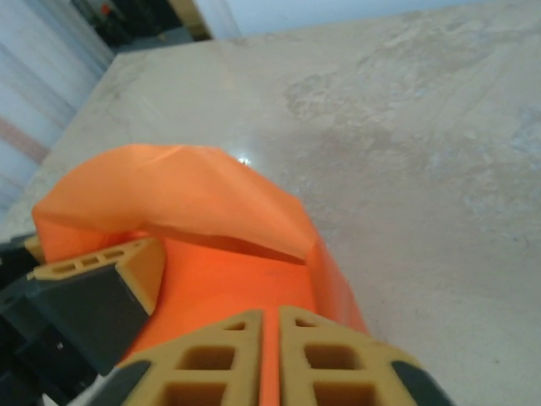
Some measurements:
Tell me how much more distant the point at x=155, y=106 is than the paper near x=185, y=194.
(A) 40.7 centimeters
(B) 19.0 centimeters
A
Can you tell how far the point at x=473, y=247 is from the camera?
(A) 28.7 centimeters
(B) 10.3 centimeters
(C) 6.2 centimeters
(D) 17.2 centimeters
A
Which is the far one, the point at x=406, y=89 or the point at x=136, y=130?
(A) the point at x=406, y=89
(B) the point at x=136, y=130
B
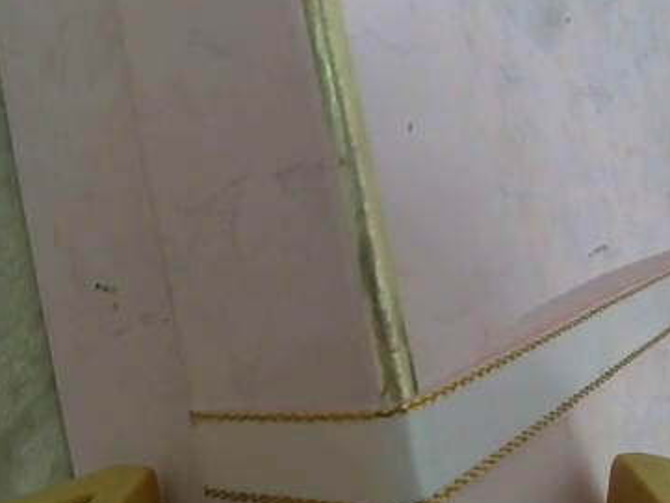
Can you tell how far the point at x=333, y=192 is from the camera?
(A) 1.8 centimeters
(B) 1.0 centimeters
(C) 6.8 centimeters
(D) 3.5 centimeters
C
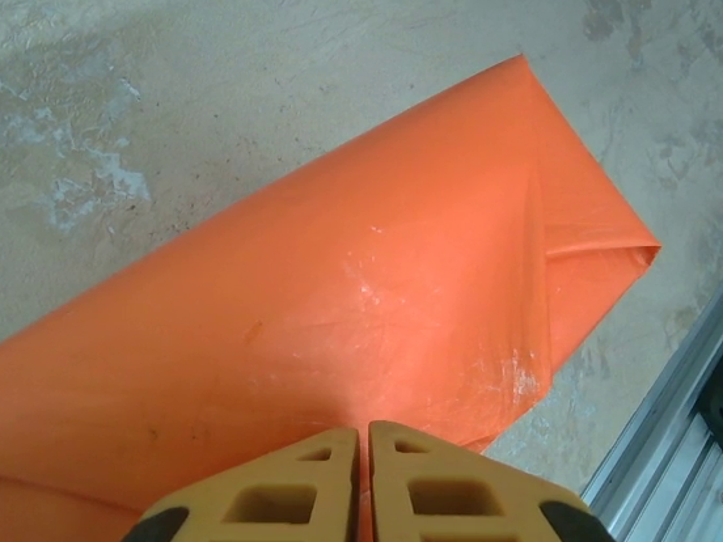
Can you tell how far the paper near x=334, y=301 is from the camera?
(A) 5.6 centimeters
(B) 16.2 centimeters
(C) 3.2 centimeters
(D) 9.5 centimeters
D
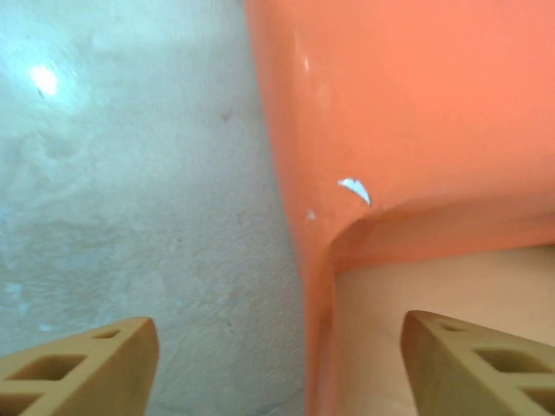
Can you tell how far the point at x=199, y=324 is from the camera?
(A) 7.1 centimeters
(B) 3.9 centimeters
(C) 23.1 centimeters
(D) 12.8 centimeters
D
